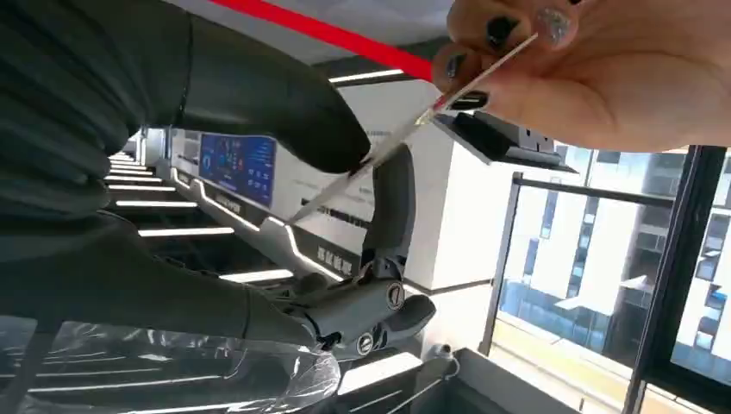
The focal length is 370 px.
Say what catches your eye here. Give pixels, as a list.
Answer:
- card (405, 129)

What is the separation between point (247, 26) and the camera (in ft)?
10.935

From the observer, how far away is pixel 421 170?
10.286 ft
